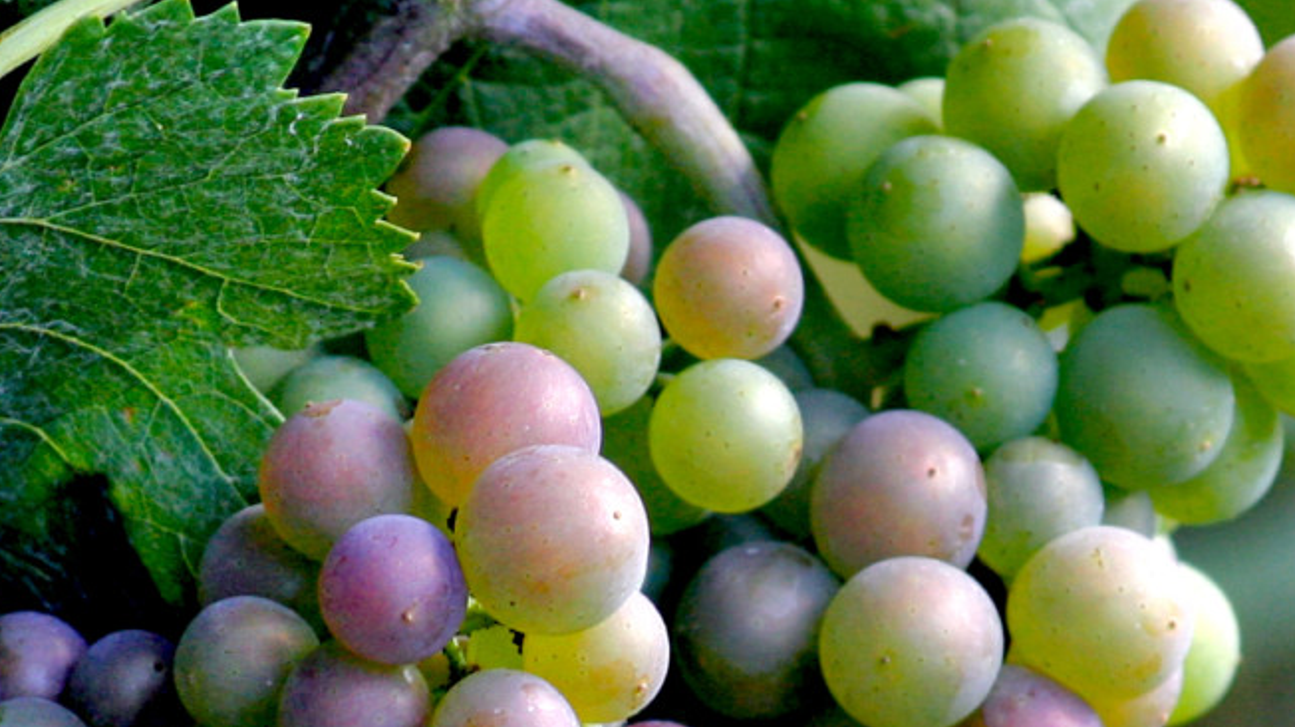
To grasp the single round grape near (936, 223), the gripper must open about 1.3 cm.
Side to side, the width of the green grape near (1145, 400) is about 1.4 cm.
